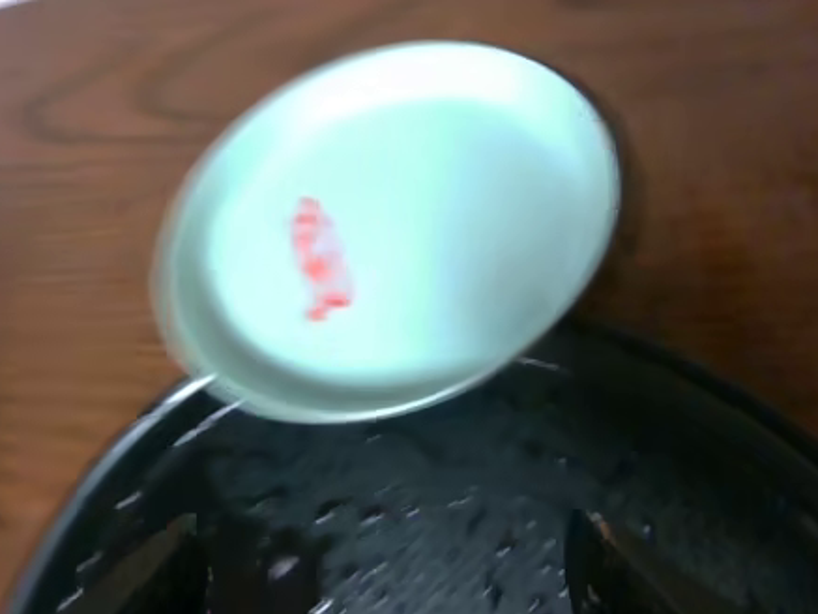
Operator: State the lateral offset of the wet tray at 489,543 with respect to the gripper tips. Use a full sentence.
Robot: To line the gripper up with the wet tray at 489,543, it needs to move 4.3 centimetres right.
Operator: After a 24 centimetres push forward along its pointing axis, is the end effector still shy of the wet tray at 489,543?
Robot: no
